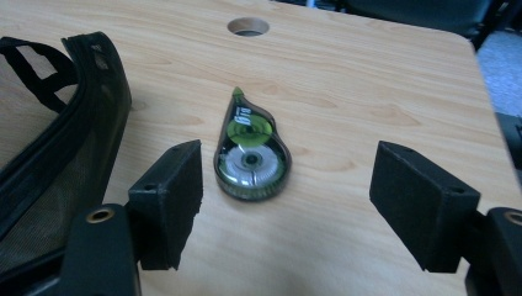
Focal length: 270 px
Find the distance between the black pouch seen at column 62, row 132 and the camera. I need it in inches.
The camera is 3.9 in from the black pouch seen at column 62, row 132.

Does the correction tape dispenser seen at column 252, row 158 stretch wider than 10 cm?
No.

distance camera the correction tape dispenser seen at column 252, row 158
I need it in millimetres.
It's 168 mm away.

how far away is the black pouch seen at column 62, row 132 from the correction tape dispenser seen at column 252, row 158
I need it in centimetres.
It's about 9.9 cm.

